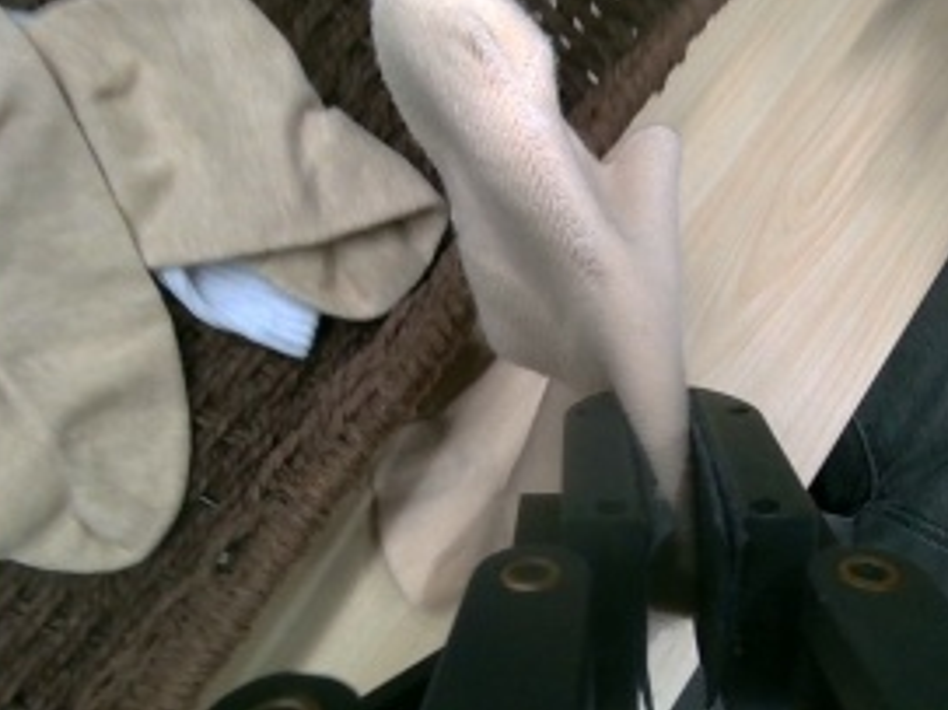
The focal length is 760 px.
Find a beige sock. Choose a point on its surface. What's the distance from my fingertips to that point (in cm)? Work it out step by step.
Where the fingertips would meet: pixel (649, 456), depth ≈ 11.4 cm
Beige sock: pixel (253, 180), depth ≈ 22.0 cm
Ahead = object depth − fingertip depth = 22.0 − 11.4 = 10.6 cm
Right of the fingertips ≈ -10.6 cm
Down from the fingertips ≈ -7.3 cm
Distance = √(ahead² + right² + down²) = √(10.6² + (-10.6)² + (-7.3)²) = 16.7 cm
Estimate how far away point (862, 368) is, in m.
0.328
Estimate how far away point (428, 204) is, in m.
0.239
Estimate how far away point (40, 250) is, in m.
0.212
